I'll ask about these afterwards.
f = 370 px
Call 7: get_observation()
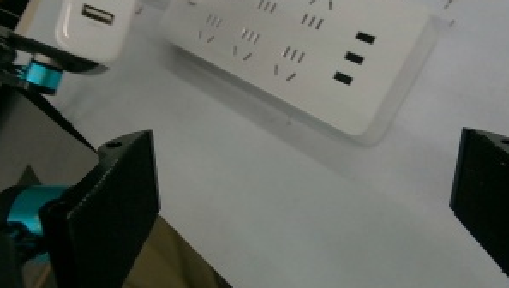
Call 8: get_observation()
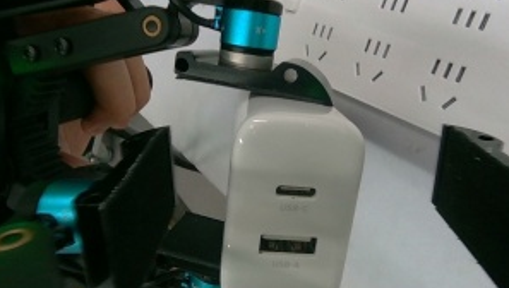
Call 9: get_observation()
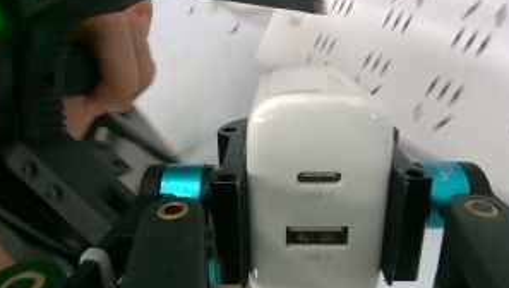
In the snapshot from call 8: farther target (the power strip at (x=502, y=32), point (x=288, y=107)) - The power strip at (x=502, y=32)
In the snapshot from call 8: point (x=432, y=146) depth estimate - 206 mm
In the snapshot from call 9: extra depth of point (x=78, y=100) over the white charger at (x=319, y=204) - 72 mm
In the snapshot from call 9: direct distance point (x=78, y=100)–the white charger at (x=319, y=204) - 119 mm
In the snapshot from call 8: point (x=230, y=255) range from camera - 71 mm
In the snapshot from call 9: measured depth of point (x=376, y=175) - 83 mm
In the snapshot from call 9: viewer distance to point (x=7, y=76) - 108 mm
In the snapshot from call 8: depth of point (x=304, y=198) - 67 mm
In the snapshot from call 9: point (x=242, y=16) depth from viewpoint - 346 mm
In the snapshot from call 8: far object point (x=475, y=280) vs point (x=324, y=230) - Point (x=475, y=280)
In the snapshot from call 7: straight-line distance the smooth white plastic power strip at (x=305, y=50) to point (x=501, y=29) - 114 mm
